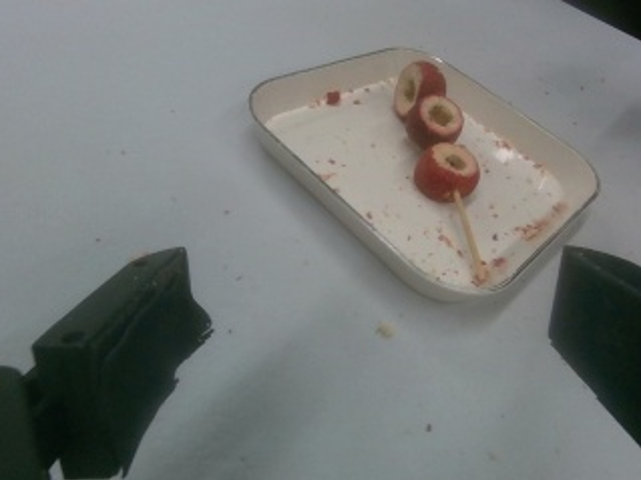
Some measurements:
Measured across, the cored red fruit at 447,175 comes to 0.030 metres.
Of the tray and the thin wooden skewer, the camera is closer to the thin wooden skewer.
